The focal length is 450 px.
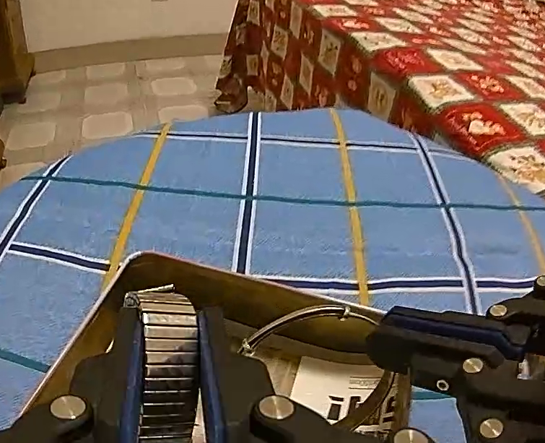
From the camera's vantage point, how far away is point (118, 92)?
1.770 m

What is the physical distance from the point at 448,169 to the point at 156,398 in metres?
0.343

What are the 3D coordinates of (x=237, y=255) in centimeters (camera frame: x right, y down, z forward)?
(-2.2, 2.2, 28.2)

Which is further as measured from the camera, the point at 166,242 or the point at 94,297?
the point at 166,242

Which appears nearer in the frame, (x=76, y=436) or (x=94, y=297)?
(x=76, y=436)

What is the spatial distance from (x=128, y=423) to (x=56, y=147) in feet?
5.111

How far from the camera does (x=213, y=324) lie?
0.109 metres

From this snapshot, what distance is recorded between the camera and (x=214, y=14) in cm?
203.0

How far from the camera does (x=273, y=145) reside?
376 mm

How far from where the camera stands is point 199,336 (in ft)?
0.356

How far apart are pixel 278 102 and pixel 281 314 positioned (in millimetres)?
985

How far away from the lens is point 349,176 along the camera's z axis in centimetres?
35.5

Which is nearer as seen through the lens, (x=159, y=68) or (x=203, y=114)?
(x=203, y=114)

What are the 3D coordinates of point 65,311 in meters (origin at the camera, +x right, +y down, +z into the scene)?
(-0.115, 0.052, 0.227)

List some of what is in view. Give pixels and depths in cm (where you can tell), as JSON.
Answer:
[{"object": "red patterned bed", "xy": [487, 55], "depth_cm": 72.1}, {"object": "bangle", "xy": [289, 319]}, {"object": "silver watch", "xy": [168, 382], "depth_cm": 10.5}]

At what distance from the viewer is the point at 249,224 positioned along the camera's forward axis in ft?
0.993

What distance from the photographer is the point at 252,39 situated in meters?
1.261

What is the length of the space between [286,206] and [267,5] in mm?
953
